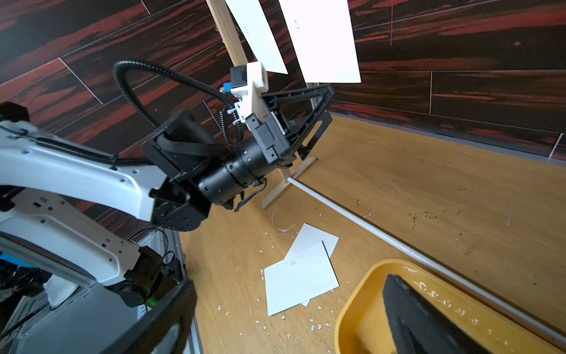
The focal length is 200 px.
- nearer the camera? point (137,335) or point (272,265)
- Point (137,335).
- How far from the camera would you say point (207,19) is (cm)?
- 59.8 centimeters.
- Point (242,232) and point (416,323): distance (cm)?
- 51.5 centimeters.
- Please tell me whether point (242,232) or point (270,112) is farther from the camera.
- Point (242,232).
